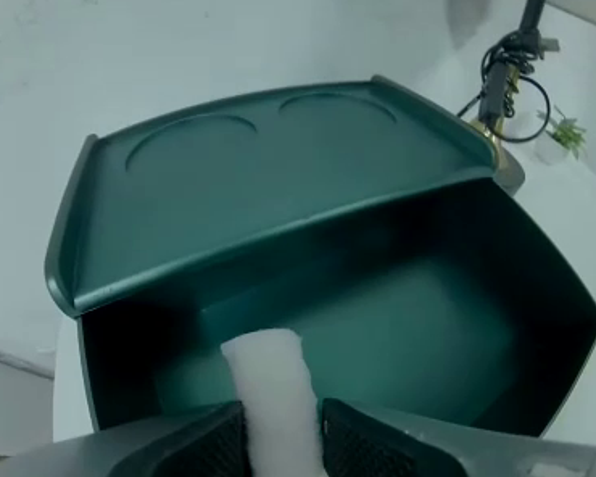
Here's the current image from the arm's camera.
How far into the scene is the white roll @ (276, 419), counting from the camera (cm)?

8 cm.

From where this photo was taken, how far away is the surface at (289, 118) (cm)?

15 cm.

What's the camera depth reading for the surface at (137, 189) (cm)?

11 cm.

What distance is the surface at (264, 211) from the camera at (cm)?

10 cm.

